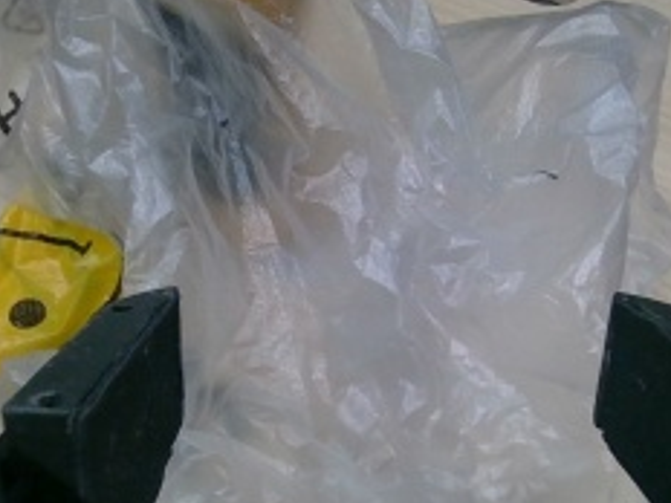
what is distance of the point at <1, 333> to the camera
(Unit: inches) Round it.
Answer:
8 inches
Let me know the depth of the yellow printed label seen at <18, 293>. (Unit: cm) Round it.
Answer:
22 centimeters
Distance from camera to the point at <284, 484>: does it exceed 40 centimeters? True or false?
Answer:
False
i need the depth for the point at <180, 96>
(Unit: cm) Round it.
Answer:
20 centimeters
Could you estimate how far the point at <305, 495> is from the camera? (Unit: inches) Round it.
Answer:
8 inches
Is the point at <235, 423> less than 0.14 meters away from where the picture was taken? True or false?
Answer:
False
